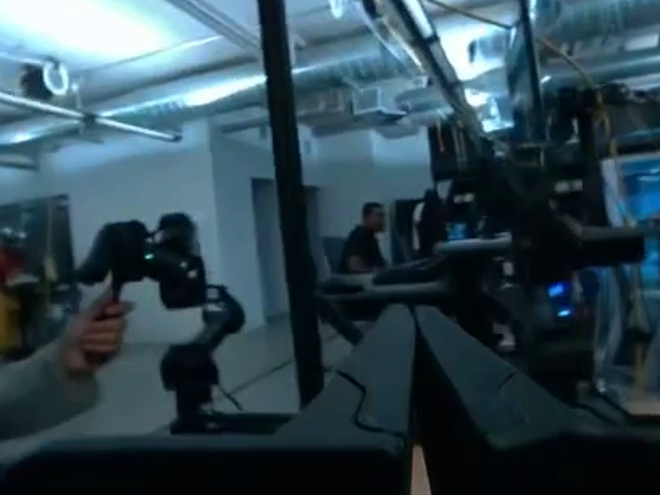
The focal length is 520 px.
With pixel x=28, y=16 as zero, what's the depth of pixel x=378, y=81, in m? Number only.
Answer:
1.22
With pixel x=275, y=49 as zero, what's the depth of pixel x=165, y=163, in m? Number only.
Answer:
4.68
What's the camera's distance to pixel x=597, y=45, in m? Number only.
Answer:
4.50
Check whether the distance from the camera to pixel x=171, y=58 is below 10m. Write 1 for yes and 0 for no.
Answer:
1
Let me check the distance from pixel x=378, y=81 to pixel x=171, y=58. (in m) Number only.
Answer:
1.90
